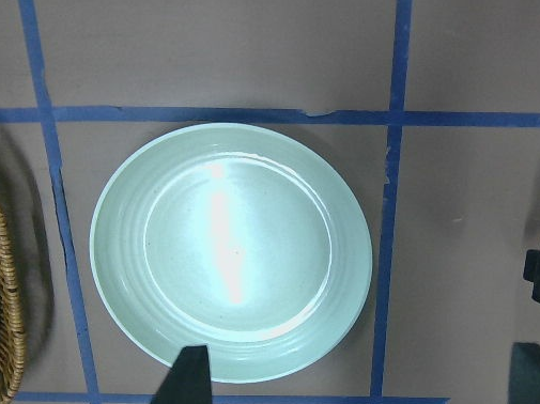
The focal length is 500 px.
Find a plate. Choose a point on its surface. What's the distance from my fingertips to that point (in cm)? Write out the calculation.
Where the fingertips would meet: at (358, 357), depth ≈ 15.9 cm
Plate: at (230, 243), depth ≈ 36.6 cm
Ahead = object depth - fingertip depth = 36.6 - 15.9 = 20.7 cm
Right of the fingertips ≈ -7.9 cm
Down from the fingertips ≈ -3.4 cm
Total distance = √(ahead² + right² + down²) = √(20.7² + (-7.9)² + (-3.4)²) = 22.4 cm
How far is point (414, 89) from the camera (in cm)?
33.3
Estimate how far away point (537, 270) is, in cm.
30.5
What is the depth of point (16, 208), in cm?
36.1
